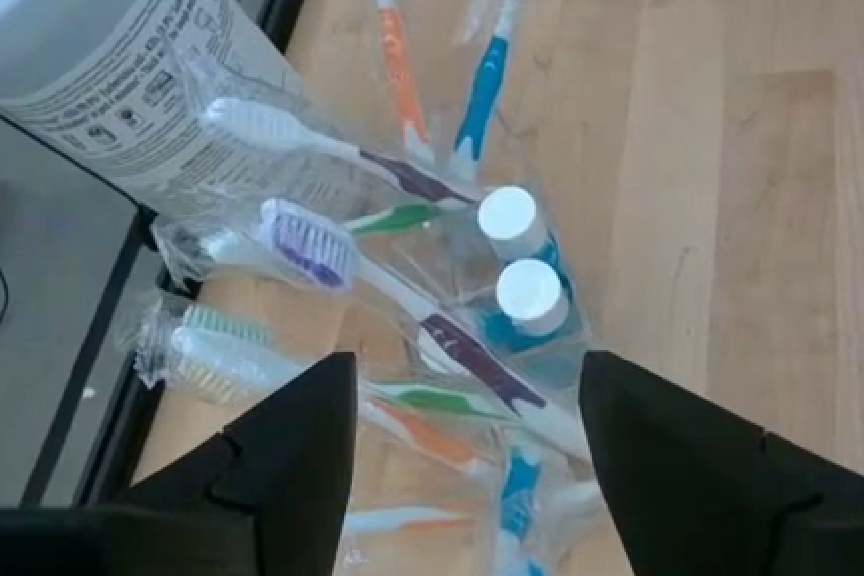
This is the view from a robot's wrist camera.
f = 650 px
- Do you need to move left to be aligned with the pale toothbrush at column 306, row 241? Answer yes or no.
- Yes.
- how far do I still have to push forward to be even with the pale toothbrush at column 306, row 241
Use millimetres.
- 76 millimetres.
